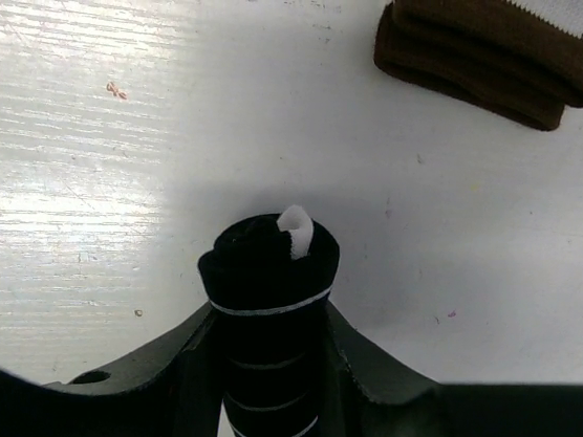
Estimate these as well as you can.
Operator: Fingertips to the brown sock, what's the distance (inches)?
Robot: 4.2
